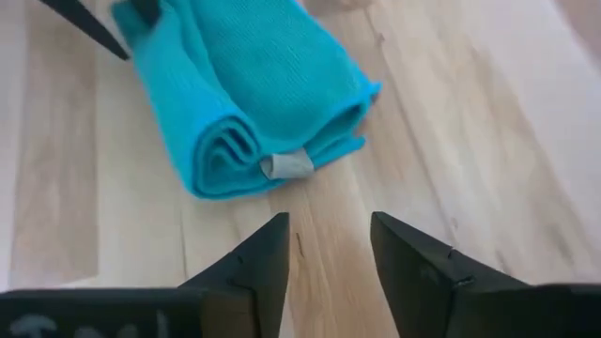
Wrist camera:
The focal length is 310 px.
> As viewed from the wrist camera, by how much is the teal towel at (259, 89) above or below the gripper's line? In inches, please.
Just 1.6 inches up.
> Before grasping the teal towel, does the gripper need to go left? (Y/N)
Y
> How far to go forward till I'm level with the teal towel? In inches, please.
Around 2.1 inches forward.
